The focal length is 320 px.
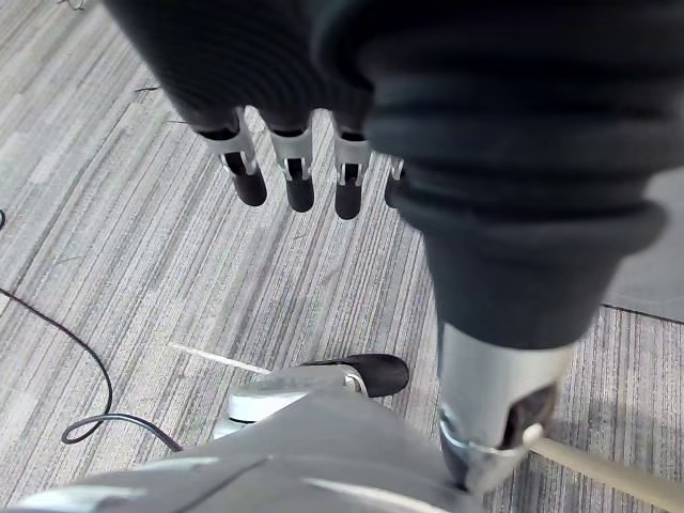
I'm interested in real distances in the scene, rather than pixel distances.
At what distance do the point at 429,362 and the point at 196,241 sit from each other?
50.3 centimetres

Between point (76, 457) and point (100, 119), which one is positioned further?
point (100, 119)

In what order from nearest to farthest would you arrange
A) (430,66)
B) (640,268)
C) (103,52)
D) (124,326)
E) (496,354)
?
(430,66), (496,354), (640,268), (124,326), (103,52)

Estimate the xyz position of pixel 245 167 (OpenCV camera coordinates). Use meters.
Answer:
(-0.052, -0.049, 0.161)

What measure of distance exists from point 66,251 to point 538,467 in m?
0.930

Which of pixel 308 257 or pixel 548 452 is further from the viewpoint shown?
pixel 308 257

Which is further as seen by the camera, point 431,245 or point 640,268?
point 640,268

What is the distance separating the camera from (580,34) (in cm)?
3.4

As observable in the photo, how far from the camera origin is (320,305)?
0.600 metres

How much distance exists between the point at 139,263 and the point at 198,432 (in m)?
0.338

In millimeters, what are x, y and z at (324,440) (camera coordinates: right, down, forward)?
(-14, 102, 191)

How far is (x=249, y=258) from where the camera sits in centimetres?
63.4

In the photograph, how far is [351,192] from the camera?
0.695 feet

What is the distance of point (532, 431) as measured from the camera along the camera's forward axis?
0.072m

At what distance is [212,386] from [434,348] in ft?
1.282

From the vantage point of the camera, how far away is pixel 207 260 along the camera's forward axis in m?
0.636

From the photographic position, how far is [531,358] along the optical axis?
6.2 cm

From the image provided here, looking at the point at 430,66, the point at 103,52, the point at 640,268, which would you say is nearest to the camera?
the point at 430,66

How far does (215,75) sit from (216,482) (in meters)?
0.140

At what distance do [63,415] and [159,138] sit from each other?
57.1cm

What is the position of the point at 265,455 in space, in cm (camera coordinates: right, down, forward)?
(-4.0, 9.2, 15.8)

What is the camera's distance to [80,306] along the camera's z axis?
2.015ft

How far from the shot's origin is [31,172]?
709 mm
